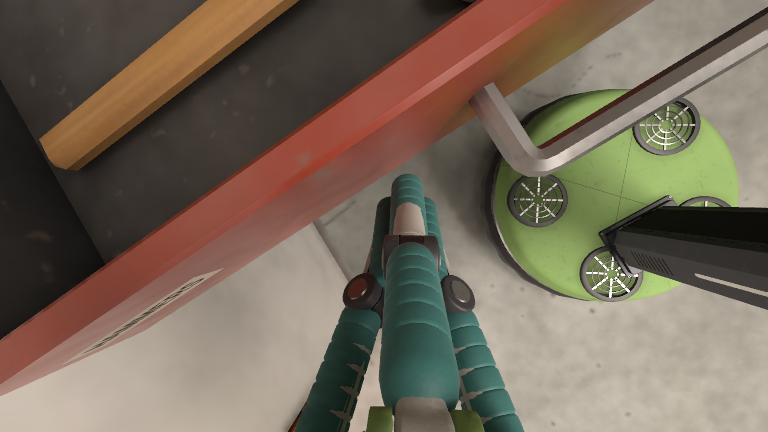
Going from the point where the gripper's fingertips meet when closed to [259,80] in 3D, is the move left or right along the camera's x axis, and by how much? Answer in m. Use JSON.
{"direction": "left", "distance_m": 0.083}

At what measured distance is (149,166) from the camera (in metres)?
0.19

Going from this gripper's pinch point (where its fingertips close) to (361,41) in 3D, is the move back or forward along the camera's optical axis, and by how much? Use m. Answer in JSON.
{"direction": "forward", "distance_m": 0.034}

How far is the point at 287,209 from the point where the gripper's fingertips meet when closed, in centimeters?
5.0

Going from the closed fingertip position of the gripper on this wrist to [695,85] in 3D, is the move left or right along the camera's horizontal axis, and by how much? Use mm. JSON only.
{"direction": "right", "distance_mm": 98}

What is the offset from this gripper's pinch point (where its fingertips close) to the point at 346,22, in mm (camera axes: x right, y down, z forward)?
(-31, -106, 35)

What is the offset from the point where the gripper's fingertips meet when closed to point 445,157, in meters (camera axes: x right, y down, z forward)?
(0.196, -0.195, 0.870)

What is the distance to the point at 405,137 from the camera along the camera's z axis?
0.12 m

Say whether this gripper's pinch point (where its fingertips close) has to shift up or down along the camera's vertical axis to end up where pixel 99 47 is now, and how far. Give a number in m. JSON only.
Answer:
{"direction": "up", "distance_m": 0.106}

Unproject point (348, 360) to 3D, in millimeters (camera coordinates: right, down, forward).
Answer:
(-10, 42, 87)

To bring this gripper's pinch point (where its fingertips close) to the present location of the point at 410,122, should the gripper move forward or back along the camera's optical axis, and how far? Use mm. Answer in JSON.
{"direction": "back", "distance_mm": 30}

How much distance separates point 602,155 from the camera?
0.71 meters

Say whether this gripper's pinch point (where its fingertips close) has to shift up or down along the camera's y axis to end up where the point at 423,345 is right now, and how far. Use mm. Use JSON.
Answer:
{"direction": "down", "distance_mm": 23}

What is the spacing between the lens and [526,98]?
0.95m

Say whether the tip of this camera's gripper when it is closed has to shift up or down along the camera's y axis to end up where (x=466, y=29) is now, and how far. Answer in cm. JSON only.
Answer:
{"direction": "up", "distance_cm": 4.9}

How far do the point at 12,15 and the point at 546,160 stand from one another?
13.26 inches

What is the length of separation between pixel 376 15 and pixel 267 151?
0.12 m

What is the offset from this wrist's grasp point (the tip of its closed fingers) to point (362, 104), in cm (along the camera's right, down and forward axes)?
(-1.6, -3.1, -4.5)

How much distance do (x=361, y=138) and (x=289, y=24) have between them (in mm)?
128

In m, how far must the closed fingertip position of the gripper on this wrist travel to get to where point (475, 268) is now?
0.94
